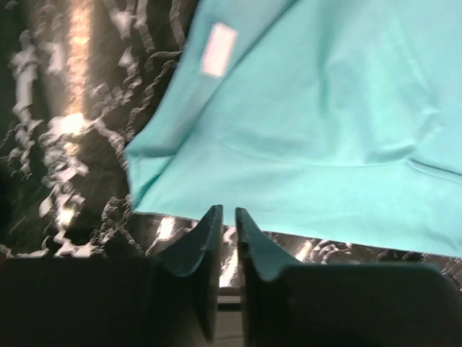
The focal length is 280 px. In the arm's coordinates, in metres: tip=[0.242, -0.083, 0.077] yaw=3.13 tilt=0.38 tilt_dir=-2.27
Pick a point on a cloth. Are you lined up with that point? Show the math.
Cloth: at (326, 133)
Going straight down, the gripper lands at: (206, 153)
Gap right in the image ≈ 0.093 m
Gap up in the image ≈ 0.008 m
Image right, in the arm's axes = (cos(yaw), sin(yaw)) = (cos(3.13), sin(3.13)) = (-1.000, 0.012)
Image up, in the arm's axes = (-sin(yaw), cos(yaw)) = (-0.012, -1.000)
Move = gap right * image right + gap up * image up = 0.093 * (-1.000, 0.012) + 0.008 * (-0.012, -1.000) = (-0.093, -0.007) m
New position = tip + move = (0.242, -0.083) + (-0.093, -0.007) = (0.149, -0.090) m
Length of the move = sqrt((-0.093)^2 + (-0.007)^2) = 0.093 m
Lined up (within 0.02 m)? 0.093 >= 0.02, so no
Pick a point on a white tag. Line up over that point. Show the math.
White tag: at (221, 39)
Going straight down, the gripper lands at: (206, 153)
Gap right in the image ≈ 0.012 m
Gap up in the image ≈ 0.075 m
Image right, in the arm's axes = (cos(yaw), sin(yaw)) = (cos(3.13), sin(3.13)) = (-1.000, 0.012)
Image up, in the arm's axes = (-sin(yaw), cos(yaw)) = (-0.012, -1.000)
Move = gap right * image right + gap up * image up = 0.012 * (-1.000, 0.012) + 0.075 * (-0.012, -1.000) = (-0.013, -0.075) m
New position = tip + move = (0.242, -0.083) + (-0.013, -0.075) = (0.229, -0.158) m
Length of the move = sqrt((-0.013)^2 + (-0.075)^2) = 0.076 m
Lined up before the move (within 0.02 m)? 0.076 >= 0.02, so no
